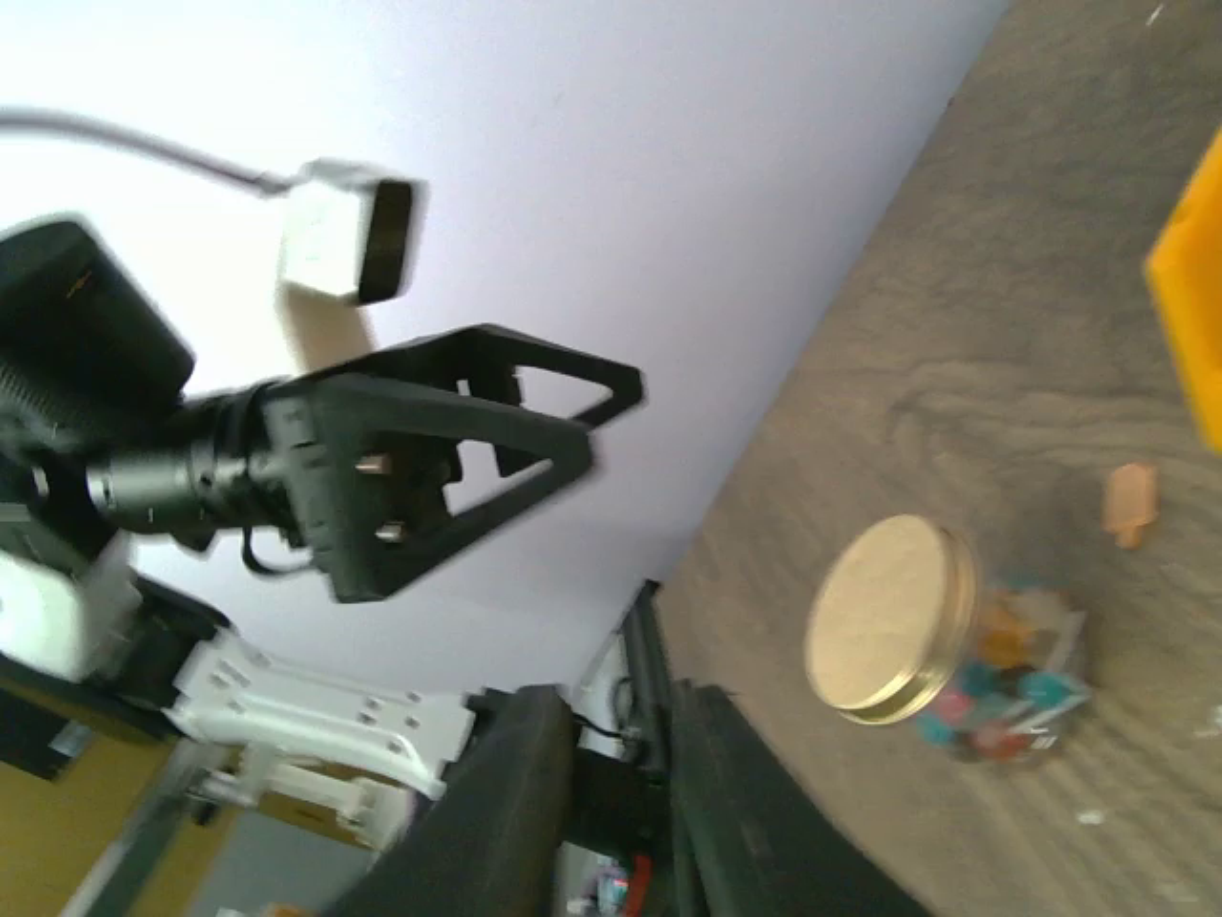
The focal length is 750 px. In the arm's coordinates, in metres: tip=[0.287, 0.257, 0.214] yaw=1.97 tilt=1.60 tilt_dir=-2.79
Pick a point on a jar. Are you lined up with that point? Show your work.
Jar: pixel (940, 648)
Going straight down, the gripper lands: right of the image
Error right in the image ≈ -0.021 m
Error up in the image ≈ 0.140 m
Image right, in the arm's axes = (cos(yaw), sin(yaw)) = (cos(1.97), sin(1.97)) = (-0.389, 0.921)
Image up, in the arm's axes = (-sin(yaw), cos(yaw)) = (-0.921, -0.389)
Move = error right × image right + error up × image up = -0.021 × (-0.389, 0.921) + 0.140 × (-0.921, -0.389) = (-0.121, -0.074) m
Goal = tip + move = (0.287, 0.257) + (-0.121, -0.074) = (0.166, 0.183) m
Distance to move = √((-0.121)² + (-0.074)²) = 0.142 m
Lined up (within 0.02 m)? 0.142 ≥ 0.02, so no
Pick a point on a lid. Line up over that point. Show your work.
Lid: pixel (892, 616)
Going straight down, the gripper lands: right of the image
Error right in the image ≈ -0.027 m
Error up in the image ≈ 0.162 m
Image right, in the arm's axes = (cos(yaw), sin(yaw)) = (cos(1.97), sin(1.97)) = (-0.389, 0.921)
Image up, in the arm's axes = (-sin(yaw), cos(yaw)) = (-0.921, -0.389)
Move = error right × image right + error up × image up = -0.027 × (-0.389, 0.921) + 0.162 × (-0.921, -0.389) = (-0.139, -0.088) m
Goal = tip + move = (0.287, 0.257) + (-0.139, -0.088) = (0.148, 0.169) m
Distance to move = √((-0.139)² + (-0.088)²) = 0.165 m
Lined up to begin with (within 0.02 m)? 0.165 ≥ 0.02, so no
